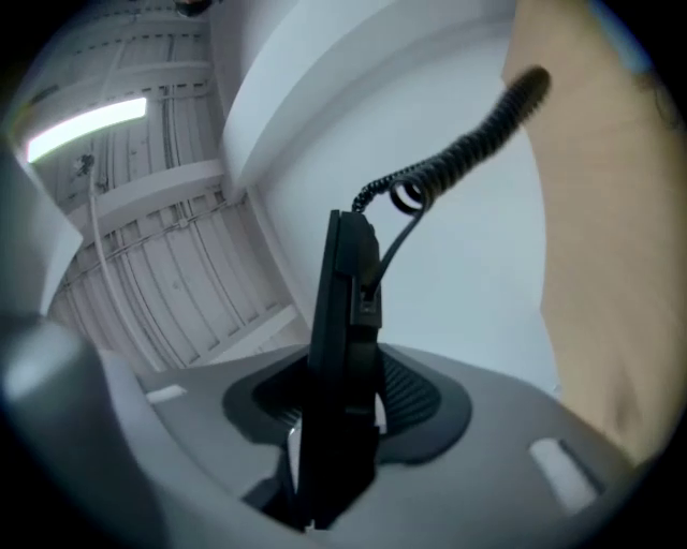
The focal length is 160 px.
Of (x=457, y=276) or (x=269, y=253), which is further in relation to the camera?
(x=269, y=253)

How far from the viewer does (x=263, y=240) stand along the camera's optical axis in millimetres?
1390

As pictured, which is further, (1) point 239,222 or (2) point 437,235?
(1) point 239,222

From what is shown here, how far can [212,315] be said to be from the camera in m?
1.223

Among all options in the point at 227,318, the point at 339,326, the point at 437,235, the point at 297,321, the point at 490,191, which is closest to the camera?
the point at 339,326

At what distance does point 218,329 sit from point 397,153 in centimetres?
190.4

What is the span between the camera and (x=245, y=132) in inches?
29.30

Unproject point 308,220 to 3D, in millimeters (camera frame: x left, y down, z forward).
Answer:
(264, -345, 1102)

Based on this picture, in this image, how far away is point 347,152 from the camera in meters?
0.722

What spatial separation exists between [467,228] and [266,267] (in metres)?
1.661

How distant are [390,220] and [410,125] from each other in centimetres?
43.7

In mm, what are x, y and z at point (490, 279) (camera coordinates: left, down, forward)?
(-649, 46, 589)

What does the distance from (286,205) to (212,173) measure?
2.529 ft

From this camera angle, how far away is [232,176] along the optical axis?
3.484 ft

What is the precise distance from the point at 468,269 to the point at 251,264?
5.893ft

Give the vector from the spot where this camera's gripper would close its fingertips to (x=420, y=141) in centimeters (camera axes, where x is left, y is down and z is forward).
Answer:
(-30.9, -57.5, 41.7)

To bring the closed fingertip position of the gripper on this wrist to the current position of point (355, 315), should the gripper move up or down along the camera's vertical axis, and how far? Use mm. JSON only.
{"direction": "up", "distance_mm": 24}

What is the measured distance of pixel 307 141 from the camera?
2.640 ft

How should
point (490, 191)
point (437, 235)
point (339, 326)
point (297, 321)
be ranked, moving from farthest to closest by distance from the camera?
point (297, 321) → point (437, 235) → point (490, 191) → point (339, 326)

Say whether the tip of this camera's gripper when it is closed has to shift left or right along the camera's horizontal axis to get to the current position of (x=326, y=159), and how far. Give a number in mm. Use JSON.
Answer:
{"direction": "left", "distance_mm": 100}

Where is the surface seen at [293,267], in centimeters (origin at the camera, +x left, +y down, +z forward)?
(49.5, -1.5, 148.8)

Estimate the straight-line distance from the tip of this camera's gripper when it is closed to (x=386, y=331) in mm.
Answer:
1147

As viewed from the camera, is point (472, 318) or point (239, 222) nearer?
point (472, 318)

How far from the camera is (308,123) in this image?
74.2 centimetres

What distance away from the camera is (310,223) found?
110.1 cm

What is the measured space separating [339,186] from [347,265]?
0.867 m

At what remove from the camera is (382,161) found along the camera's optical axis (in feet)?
2.144
